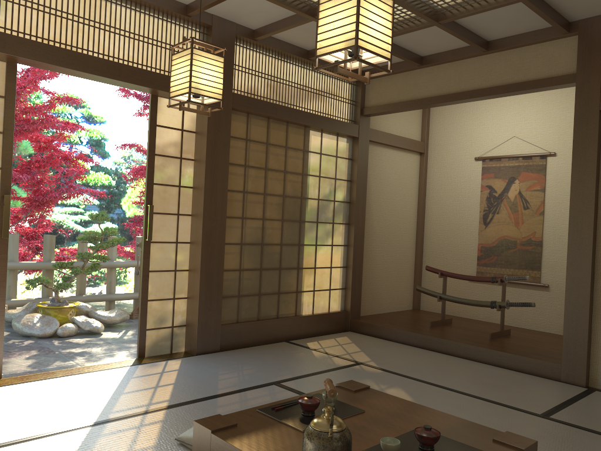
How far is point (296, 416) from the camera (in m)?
2.355
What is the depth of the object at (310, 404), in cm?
230.5
